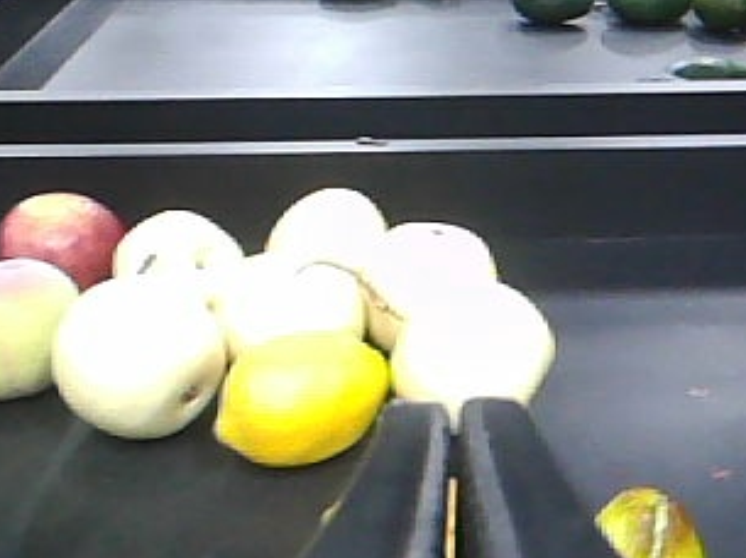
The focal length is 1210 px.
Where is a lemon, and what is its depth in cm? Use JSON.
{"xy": [299, 392], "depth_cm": 58.8}
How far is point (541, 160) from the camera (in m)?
0.843
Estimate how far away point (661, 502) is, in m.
0.443
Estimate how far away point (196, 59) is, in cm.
126.6
